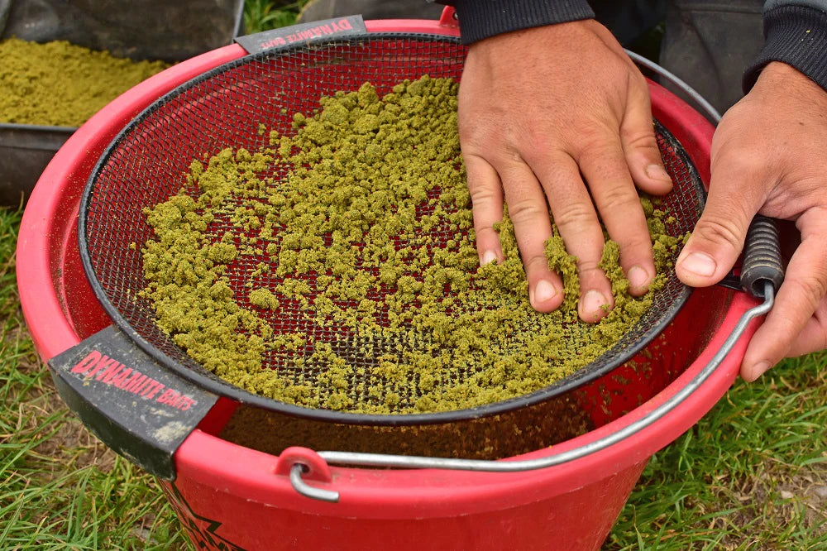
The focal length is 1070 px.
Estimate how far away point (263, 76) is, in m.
0.66
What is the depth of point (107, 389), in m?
0.47
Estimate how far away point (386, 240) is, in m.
0.59
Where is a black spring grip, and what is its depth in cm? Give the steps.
Location: (762, 257)
Edges: (759, 298), (764, 216)
Span in pixels = sqrt((764 - 759)**2 + (298 - 216)**2) = 82 px
Real span ~ 3.9 cm
Distance = focal length * real span / span in pixels = 1070 * 3.9 / 82 = 50.9 cm
